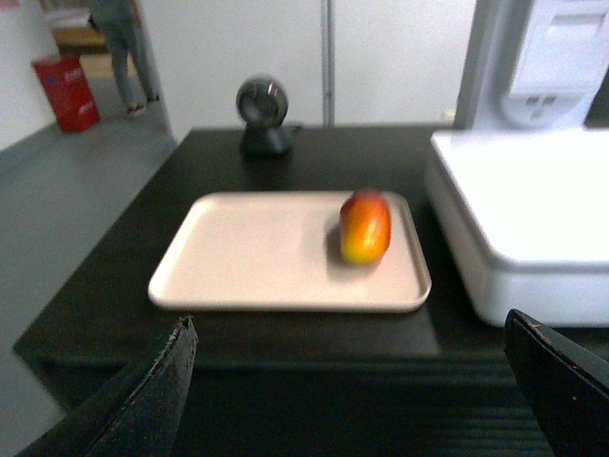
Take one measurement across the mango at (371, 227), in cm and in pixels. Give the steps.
True size ≈ 5.7 cm
Endpoints: (340, 227), (390, 227)
Size in the image = 390 - 340 = 50 px
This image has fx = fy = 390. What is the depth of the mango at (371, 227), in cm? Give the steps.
Depth = focal length · true size / size in the image = 390 · 5.7 / 50 = 44.5 cm
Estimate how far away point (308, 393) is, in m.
0.36
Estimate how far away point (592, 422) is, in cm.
7.3
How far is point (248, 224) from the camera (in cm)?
52.8
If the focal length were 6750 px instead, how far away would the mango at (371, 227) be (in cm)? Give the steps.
Depth = focal length · true size / size in the image = 6750 · 5.7 / 50 = 769.5 cm
